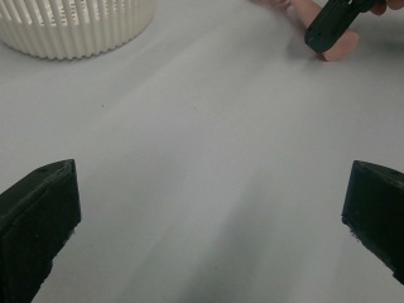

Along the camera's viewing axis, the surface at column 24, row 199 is 61 millimeters out.
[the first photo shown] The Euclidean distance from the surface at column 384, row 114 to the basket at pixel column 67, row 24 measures 256 millimeters.
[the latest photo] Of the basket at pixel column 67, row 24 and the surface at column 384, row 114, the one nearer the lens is the basket at pixel column 67, row 24.
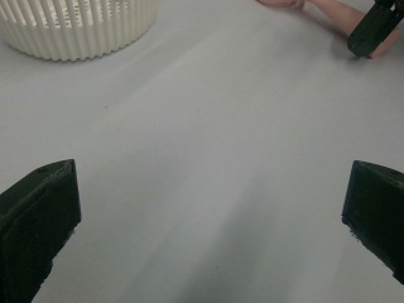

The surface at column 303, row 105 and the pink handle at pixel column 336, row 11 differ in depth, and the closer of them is the surface at column 303, row 105.
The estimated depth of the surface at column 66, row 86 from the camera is 204 millimeters.
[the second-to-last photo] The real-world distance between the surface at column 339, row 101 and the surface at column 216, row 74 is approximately 105 millimeters.
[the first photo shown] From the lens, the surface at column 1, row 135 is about 167 millimeters away.
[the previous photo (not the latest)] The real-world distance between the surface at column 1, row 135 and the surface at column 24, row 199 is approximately 139 millimeters.
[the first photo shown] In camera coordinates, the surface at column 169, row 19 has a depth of 279 millimeters.
